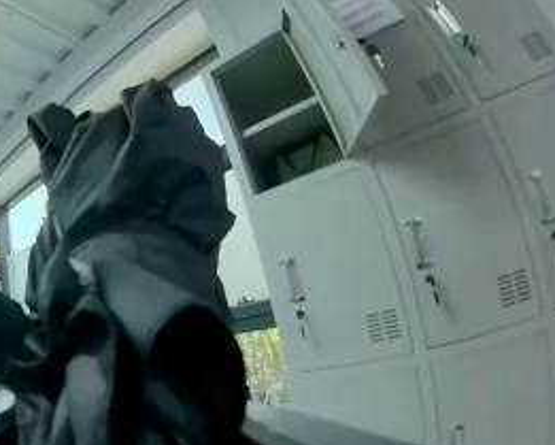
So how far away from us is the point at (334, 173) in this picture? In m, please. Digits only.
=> 0.79
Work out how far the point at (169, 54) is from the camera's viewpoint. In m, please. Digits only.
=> 1.67
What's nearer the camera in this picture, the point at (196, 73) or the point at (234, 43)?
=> point at (234, 43)
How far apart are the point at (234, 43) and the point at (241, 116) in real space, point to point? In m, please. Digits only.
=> 0.62
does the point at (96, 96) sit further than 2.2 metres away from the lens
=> no
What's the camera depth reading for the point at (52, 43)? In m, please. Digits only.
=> 1.46
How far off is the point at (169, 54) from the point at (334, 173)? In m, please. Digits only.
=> 1.42
